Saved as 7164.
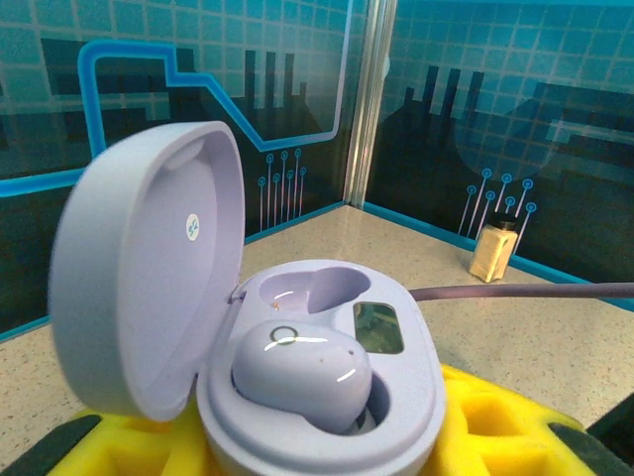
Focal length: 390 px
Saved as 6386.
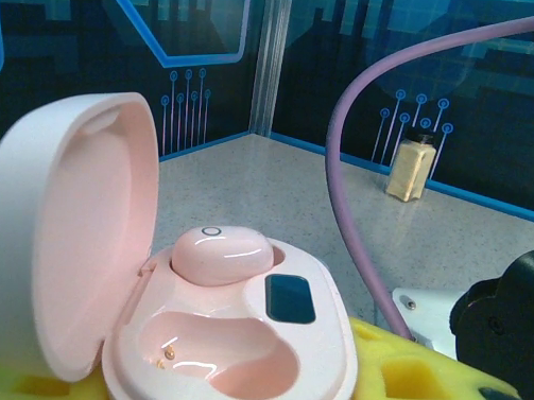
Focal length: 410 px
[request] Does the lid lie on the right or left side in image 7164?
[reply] right
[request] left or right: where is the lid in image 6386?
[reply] right
